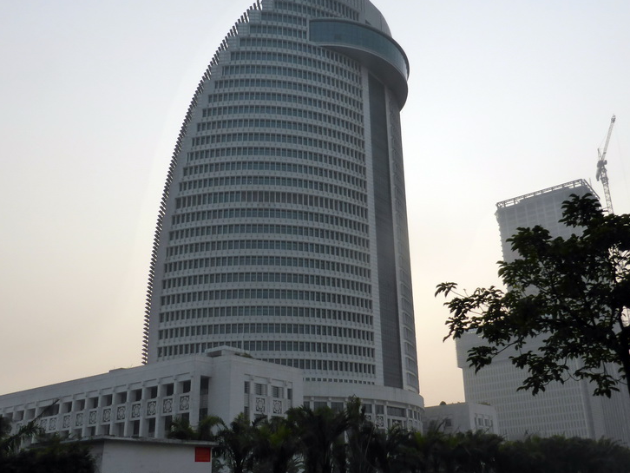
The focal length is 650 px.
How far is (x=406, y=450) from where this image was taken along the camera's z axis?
48020 mm

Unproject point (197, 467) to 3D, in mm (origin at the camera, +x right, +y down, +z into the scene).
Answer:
(-5906, 11695, 33221)

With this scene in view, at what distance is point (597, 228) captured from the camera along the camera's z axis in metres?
10.0

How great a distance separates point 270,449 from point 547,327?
107ft

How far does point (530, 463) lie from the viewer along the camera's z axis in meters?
65.7

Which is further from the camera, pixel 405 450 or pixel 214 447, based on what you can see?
pixel 405 450

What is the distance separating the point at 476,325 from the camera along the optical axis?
1089 centimetres

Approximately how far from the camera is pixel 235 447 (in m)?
41.1

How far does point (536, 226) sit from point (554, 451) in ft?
244

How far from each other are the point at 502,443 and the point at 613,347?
6328 cm

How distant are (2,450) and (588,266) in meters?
29.6

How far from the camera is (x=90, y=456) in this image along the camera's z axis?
29.3 m

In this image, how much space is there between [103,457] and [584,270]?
25117 millimetres

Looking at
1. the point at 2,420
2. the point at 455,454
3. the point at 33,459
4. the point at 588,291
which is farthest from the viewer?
the point at 455,454

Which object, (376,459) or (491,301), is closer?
(491,301)

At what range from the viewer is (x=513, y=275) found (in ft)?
36.2

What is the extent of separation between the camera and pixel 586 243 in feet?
33.2

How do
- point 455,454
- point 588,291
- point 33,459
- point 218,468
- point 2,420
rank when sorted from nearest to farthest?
point 588,291 < point 33,459 < point 2,420 < point 218,468 < point 455,454

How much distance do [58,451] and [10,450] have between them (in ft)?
17.5

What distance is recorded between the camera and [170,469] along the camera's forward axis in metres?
31.9

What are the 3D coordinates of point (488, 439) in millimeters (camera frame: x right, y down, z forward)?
(16417, 19277, 60273)

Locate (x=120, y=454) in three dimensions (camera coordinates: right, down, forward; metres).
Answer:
(-8.72, 9.83, 29.85)
